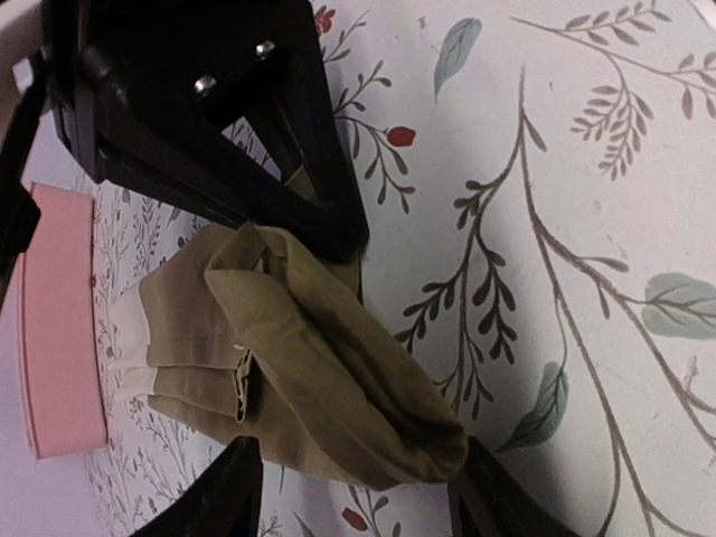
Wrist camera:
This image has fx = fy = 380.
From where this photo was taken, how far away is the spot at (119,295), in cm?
about 27.9 centimetres
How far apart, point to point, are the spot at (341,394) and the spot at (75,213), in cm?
about 40.8 centimetres
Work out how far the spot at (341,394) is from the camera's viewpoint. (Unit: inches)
about 3.5 inches
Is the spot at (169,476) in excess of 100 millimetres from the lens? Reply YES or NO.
YES
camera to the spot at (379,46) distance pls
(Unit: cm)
about 12.4 centimetres
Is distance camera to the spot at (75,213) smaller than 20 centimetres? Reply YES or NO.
NO
